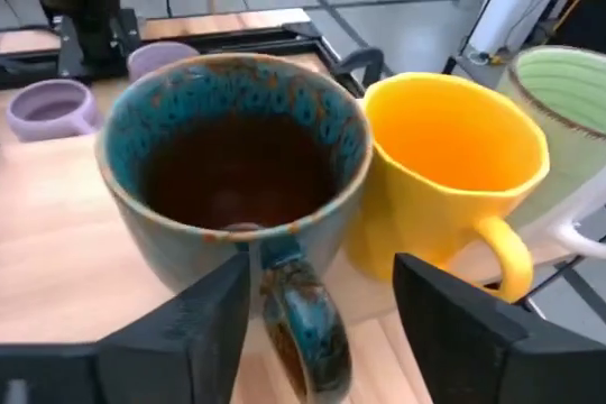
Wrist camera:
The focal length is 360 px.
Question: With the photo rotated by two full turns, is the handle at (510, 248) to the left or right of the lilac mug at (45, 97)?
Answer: right

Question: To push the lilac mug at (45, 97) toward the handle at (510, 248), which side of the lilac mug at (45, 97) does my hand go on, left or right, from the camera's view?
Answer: left

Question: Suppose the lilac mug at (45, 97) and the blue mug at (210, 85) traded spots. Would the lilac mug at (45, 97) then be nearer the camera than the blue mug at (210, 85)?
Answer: yes

